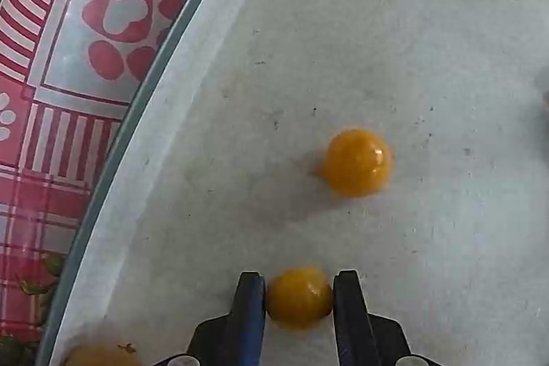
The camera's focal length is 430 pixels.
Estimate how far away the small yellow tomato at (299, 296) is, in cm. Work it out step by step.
Real size ≈ 1.8 cm
Edge pixels: (299, 267), (299, 330)
Size in the image = 330 − 267 = 63 px
Depth = focal length × real size / size in the image = 430 × 1.8 / 63 = 12.3 cm
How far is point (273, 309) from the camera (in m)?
0.118
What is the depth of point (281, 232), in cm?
13.7
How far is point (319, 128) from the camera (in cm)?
14.4
